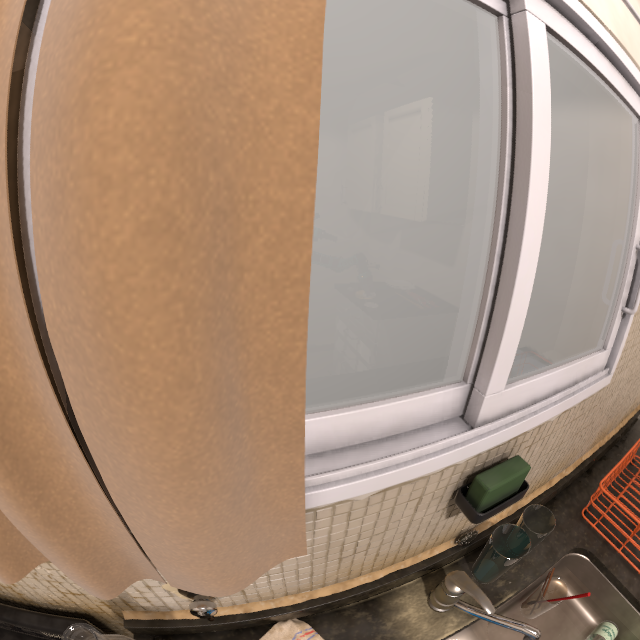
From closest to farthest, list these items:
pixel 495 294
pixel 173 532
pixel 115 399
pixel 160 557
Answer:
pixel 115 399
pixel 173 532
pixel 160 557
pixel 495 294

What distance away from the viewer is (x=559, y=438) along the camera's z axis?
0.497 m

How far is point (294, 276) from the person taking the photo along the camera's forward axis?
179mm

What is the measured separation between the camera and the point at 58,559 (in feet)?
0.551

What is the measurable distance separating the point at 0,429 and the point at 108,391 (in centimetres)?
10.9

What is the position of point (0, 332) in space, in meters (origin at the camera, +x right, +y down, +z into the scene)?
(-0.191, 0.007, 0.130)

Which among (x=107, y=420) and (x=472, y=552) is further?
(x=472, y=552)

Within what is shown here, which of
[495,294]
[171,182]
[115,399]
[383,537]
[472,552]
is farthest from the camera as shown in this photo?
[472,552]

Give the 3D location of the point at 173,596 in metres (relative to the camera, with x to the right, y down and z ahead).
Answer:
(-0.211, 0.398, 0.322)

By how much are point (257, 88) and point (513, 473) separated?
49.8 cm

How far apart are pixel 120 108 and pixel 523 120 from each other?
0.338 metres

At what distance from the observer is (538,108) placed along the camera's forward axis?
0.227 m

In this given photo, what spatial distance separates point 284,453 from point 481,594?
0.428 m

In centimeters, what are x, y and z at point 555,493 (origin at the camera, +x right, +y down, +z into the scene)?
(58.5, 43.1, 59.0)

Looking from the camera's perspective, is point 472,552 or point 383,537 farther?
point 472,552

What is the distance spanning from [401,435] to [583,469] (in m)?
0.730

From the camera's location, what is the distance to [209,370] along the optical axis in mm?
158

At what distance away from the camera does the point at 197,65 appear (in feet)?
0.337

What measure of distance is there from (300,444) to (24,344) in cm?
19.9

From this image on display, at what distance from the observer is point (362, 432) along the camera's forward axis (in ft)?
1.113

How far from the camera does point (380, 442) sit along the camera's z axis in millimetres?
353

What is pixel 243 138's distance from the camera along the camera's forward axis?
0.137 metres
